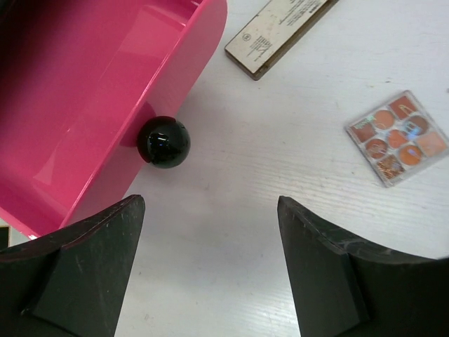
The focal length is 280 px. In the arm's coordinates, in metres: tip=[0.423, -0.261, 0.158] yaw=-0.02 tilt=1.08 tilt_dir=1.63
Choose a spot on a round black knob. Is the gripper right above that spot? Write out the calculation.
Round black knob: at (163, 142)
Spot straight below the gripper: (236, 212)
Error right in the picture ≈ -0.020 m
Error up in the picture ≈ 0.029 m
Picture right, in the arm's axes = (cos(yaw), sin(yaw)) = (cos(-0.02), sin(-0.02)) = (1.000, -0.020)
Picture up, in the arm's axes = (-sin(yaw), cos(yaw)) = (0.020, 1.000)
Move = error right · picture right + error up · picture up = -0.020 · (1.000, -0.020) + 0.029 · (0.020, 1.000) = (-0.019, 0.029) m
Goal = tip + move = (0.423, -0.261) + (-0.019, 0.029) = (0.404, -0.232) m
Length of the move = √((-0.019)² + 0.029²) = 0.035 m
Lined up (within 0.02 m)? 0.035 ≥ 0.02, so no
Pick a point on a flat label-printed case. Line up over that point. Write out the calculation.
Flat label-printed case: at (280, 31)
Spot straight below the gripper: (236, 212)
Error right in the picture ≈ 0.052 m
Error up in the picture ≈ 0.187 m
Picture right, in the arm's axes = (cos(yaw), sin(yaw)) = (cos(-0.02), sin(-0.02)) = (1.000, -0.020)
Picture up, in the arm's axes = (-sin(yaw), cos(yaw)) = (0.020, 1.000)
Move = error right · picture right + error up · picture up = 0.052 · (1.000, -0.020) + 0.187 · (0.020, 1.000) = (0.056, 0.186) m
Goal = tip + move = (0.423, -0.261) + (0.056, 0.186) = (0.479, -0.075) m
Length of the move = √(0.056² + 0.186²) = 0.194 m
Lined up before the move (within 0.02 m)? 0.194 ≥ 0.02, so no
